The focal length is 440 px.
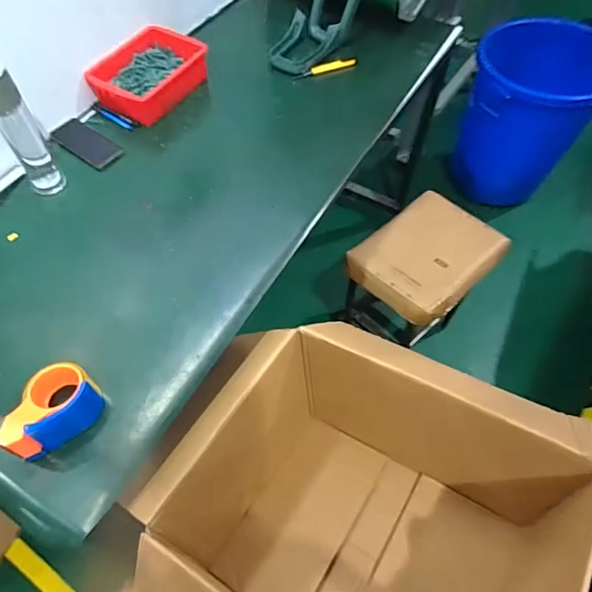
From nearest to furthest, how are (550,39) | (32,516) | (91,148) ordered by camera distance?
(32,516) < (91,148) < (550,39)

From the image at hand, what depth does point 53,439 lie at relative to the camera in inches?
23.91

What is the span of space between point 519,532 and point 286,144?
99.0 centimetres

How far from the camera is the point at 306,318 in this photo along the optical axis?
5.635 feet

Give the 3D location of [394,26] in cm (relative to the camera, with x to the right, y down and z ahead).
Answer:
(24.6, -68.4, 121.0)

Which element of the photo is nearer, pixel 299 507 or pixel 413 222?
pixel 299 507

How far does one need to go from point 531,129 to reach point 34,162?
4.807ft

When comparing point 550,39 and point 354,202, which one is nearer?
point 550,39

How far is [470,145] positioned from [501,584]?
1.447 m

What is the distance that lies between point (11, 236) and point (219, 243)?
0.446 metres

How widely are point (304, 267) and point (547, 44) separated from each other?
0.998 meters

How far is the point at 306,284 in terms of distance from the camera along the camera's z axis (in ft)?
5.707

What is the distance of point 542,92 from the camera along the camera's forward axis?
1441 mm

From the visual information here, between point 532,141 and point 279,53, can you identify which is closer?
point 279,53

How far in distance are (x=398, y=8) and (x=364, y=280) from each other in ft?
2.145

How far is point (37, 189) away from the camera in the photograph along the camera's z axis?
0.910 m

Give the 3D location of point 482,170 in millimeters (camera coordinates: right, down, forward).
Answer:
(686, -455, 1715)

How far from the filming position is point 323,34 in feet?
3.747

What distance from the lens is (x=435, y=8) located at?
55.40 inches

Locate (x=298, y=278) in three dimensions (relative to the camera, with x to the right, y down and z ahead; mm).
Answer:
(7, -62, 1723)

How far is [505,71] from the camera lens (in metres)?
1.488

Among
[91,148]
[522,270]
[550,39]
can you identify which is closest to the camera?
[91,148]

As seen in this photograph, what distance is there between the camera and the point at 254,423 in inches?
31.06
